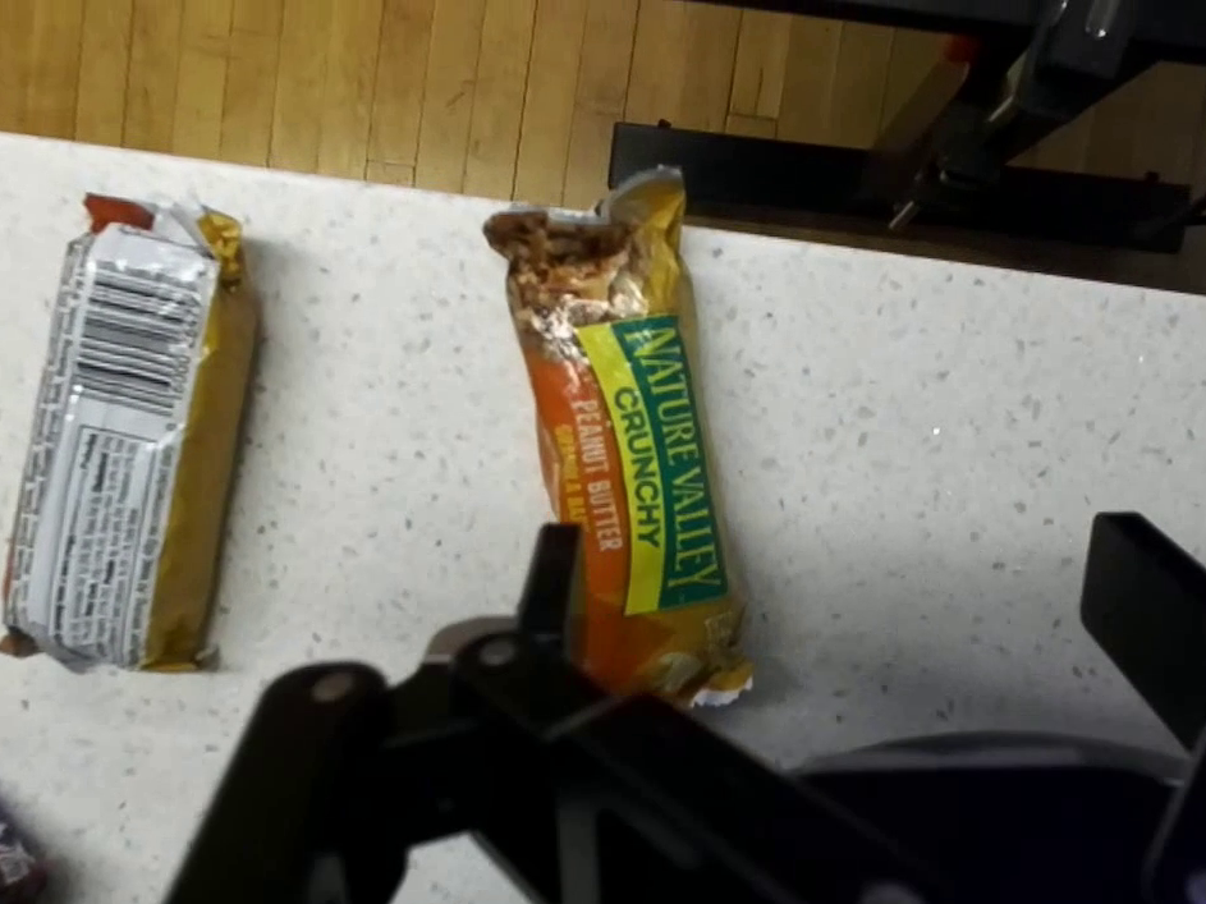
### Looking at this photo, what's the depth of the silver snack bar seen at x=109, y=473?
A: 4.7 inches
B: 8.5 inches
B: 8.5 inches

### Please tell me how long the silver snack bar seen at x=109, y=473 is.
A: 9.2 inches
B: 4.4 inches
C: 2.1 inches
B: 4.4 inches

### Distance from the white counter seen at x=371, y=409 to the silver snack bar seen at x=109, y=473?
A: 1.4 inches
B: 2.4 inches
C: 0.8 inches
D: 4.1 inches
B: 2.4 inches

